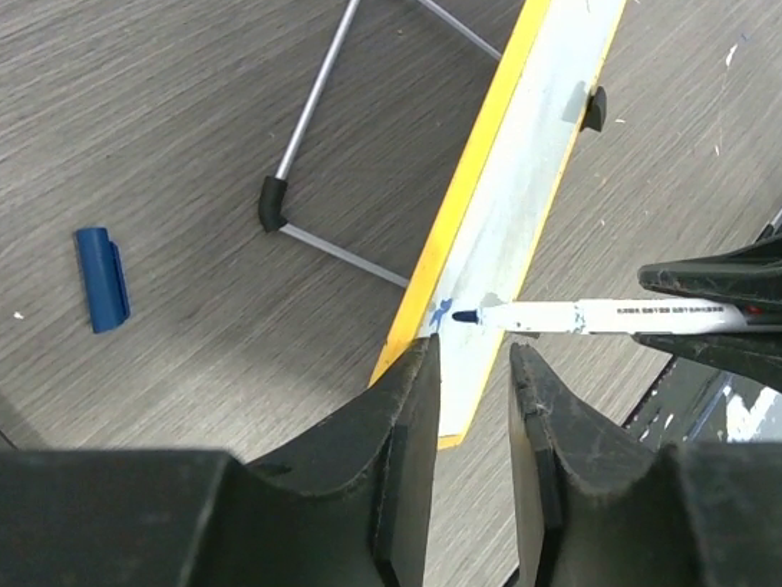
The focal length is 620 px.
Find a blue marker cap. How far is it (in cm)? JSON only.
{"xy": [102, 273], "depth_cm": 24.7}
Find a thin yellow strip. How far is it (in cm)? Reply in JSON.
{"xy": [424, 282], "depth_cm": 15.0}
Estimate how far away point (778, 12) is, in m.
0.589
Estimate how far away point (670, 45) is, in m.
0.486
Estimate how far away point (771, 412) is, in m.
0.571
